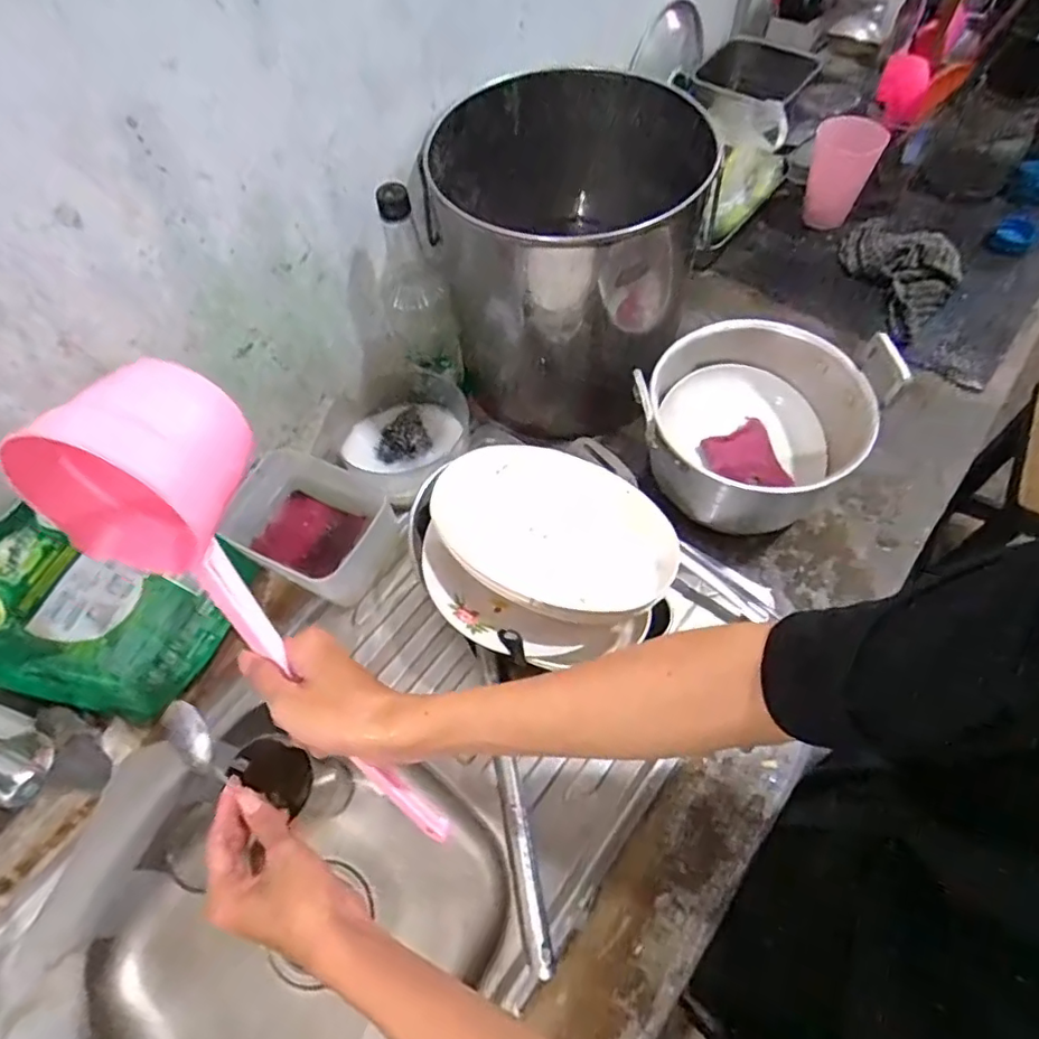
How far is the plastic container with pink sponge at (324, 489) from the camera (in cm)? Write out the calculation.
Endpoints: (241, 484), (390, 565)
Actual size ≈ 18.3 cm
Apparent size = √((390 - 241)² + (565 - 484)²) = 170 px
Focal length ≈ 630 px
Distance from the camera = focal length · actual size / apparent size = 630 · 18.3 / 170 = 67.8 cm
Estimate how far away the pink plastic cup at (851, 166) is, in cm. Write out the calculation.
Endpoints: (864, 117), (805, 225)
Actual size ≈ 16.8 cm
Apparent size = √((864 - 805)² + (225 - 117)²) = 123 px
Distance from the camera = focal length · actual size / apparent size = 630 · 16.8 / 123 = 86.0 cm
